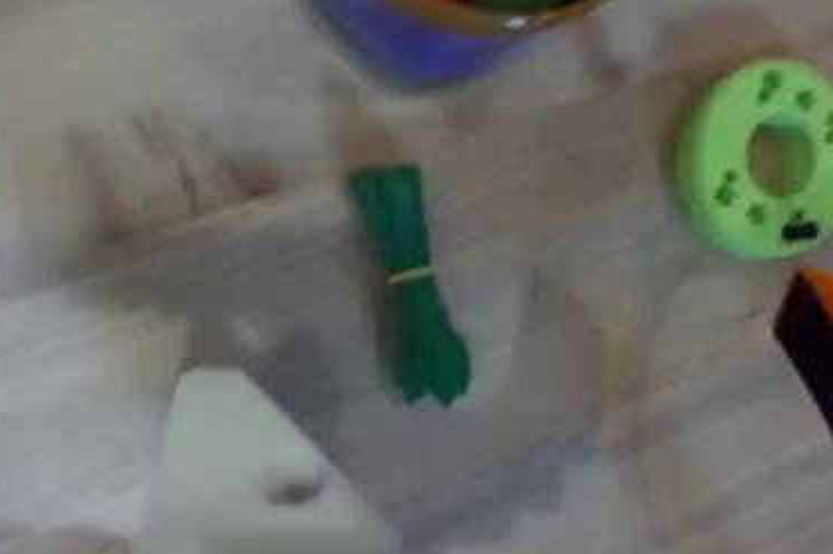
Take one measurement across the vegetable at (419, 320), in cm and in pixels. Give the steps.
True size ≈ 10.5 cm
Endpoints: (384, 168), (439, 405)
Size in the image = √((439 - 384)² + (405 - 168)²) = 243 px
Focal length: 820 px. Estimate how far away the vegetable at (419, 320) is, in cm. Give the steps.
Distance = focal length · true size / size in the image = 820 · 10.5 / 243 = 35.4 cm
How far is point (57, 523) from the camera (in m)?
0.315
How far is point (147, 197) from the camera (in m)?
0.333
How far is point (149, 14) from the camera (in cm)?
33.9
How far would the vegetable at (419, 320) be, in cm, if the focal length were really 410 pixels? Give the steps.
Distance = focal length · true size / size in the image = 410 · 10.5 / 243 = 17.7 cm
